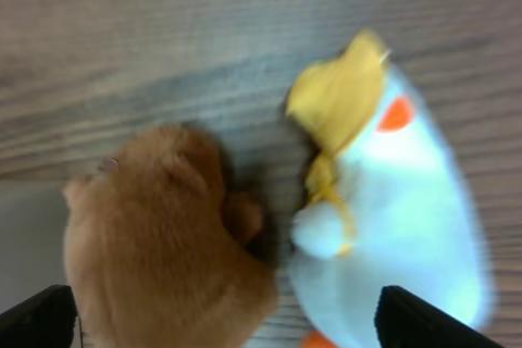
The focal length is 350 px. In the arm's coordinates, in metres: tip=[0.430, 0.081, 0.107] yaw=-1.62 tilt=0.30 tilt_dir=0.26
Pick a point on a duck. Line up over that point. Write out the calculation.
Duck: pixel (386, 228)
Going straight down, the gripper lands at: (237, 219)
Error right in the picture ≈ 0.059 m
Error up in the picture ≈ 0.010 m (as if seen from straight overhead; perspective puts the point's pixel below the landing spot)
Picture right, in the arm's axes = (cos(yaw), sin(yaw)) = (cos(-1.62), sin(-1.62)) = (-0.049, -0.999)
Picture up, in the arm's axes = (-sin(yaw), cos(yaw)) = (0.999, -0.049)
Move = error right · picture right + error up · picture up = 0.059 · (-0.049, -0.999) + 0.010 · (0.999, -0.049) = (0.007, -0.059) m
New position = tip + move = (0.430, 0.081) + (0.007, -0.059) = (0.437, 0.022) m
Distance to move = √(0.007² + (-0.059)²) = 0.059 m
Lined up to begin with (within 0.02 m)? 0.059 ≥ 0.02, so no
